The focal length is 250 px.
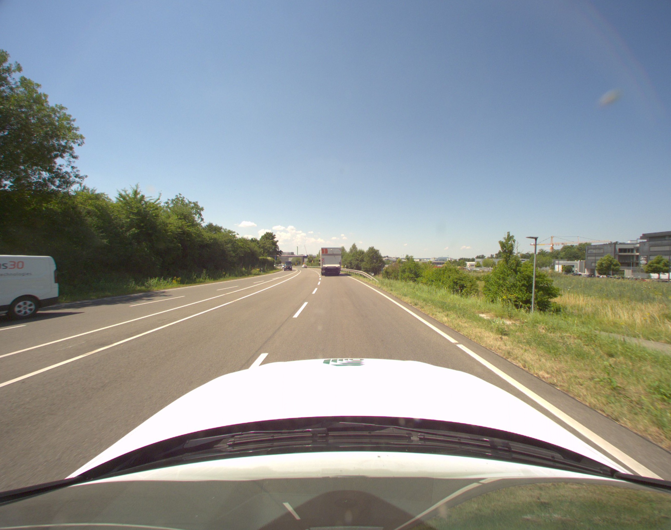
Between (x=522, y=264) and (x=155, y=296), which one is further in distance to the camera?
(x=522, y=264)

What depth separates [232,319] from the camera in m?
7.26

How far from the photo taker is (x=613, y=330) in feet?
38.4

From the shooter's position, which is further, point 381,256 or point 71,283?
point 381,256

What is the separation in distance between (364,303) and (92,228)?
762 inches

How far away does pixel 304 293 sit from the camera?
13.7 m

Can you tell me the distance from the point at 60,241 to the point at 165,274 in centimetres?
859

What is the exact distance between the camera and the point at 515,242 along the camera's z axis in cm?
1864

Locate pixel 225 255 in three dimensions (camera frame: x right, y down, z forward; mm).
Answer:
(-16406, -1135, 35804)

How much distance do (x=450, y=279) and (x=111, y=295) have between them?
30.0 m

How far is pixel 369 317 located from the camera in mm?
7239

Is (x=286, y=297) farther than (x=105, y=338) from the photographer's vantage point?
Yes

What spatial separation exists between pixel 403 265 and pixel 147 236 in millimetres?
36610

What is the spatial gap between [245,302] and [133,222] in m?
17.1

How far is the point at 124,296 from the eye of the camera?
1342 cm

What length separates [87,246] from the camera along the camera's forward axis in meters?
17.6

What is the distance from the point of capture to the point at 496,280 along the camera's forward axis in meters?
19.7

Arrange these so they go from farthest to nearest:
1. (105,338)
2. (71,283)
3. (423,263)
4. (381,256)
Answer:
(381,256) > (423,263) > (71,283) > (105,338)

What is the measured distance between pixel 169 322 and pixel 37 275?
513 cm

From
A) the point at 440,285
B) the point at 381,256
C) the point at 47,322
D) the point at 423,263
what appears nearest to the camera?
the point at 47,322

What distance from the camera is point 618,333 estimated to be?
11241 millimetres

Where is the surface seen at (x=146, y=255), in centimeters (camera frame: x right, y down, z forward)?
(-1612, -68, 2091)

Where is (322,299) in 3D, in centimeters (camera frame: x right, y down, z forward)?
(-78, 158, 1132)
